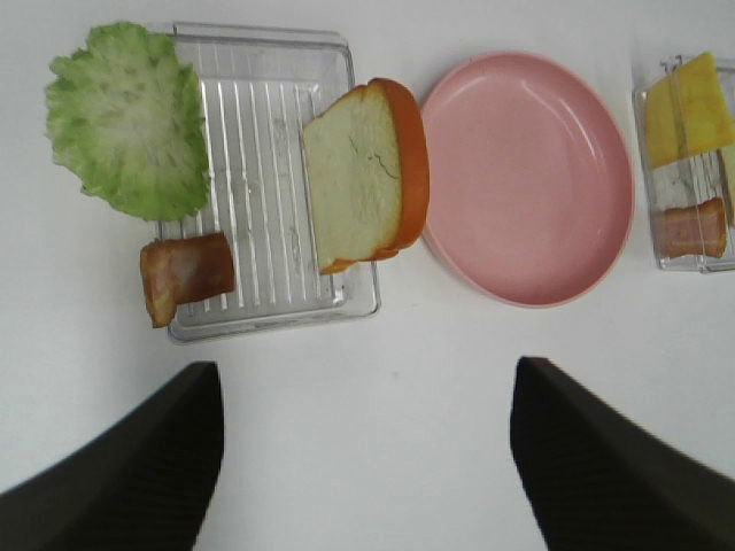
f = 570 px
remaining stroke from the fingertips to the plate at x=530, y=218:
13.9 in
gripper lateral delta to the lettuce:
5.1 in left
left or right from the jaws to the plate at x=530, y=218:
right
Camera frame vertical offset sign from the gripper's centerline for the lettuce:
up
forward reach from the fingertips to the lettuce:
8.8 in
